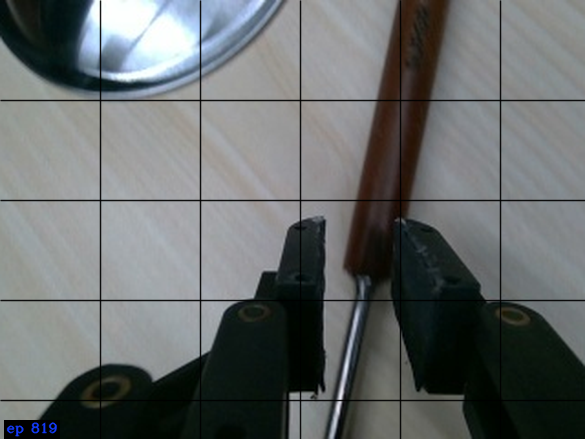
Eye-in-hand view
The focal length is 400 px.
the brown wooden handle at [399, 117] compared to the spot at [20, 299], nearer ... brown wooden handle at [399, 117]
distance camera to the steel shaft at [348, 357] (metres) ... 0.136
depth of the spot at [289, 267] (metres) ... 0.080
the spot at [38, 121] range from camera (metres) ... 0.175
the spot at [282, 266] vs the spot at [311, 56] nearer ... spot at [282, 266]
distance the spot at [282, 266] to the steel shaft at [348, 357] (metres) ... 0.070
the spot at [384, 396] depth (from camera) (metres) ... 0.134
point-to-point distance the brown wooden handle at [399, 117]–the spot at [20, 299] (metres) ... 0.163
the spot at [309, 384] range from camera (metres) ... 0.078
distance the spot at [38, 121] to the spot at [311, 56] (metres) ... 0.119
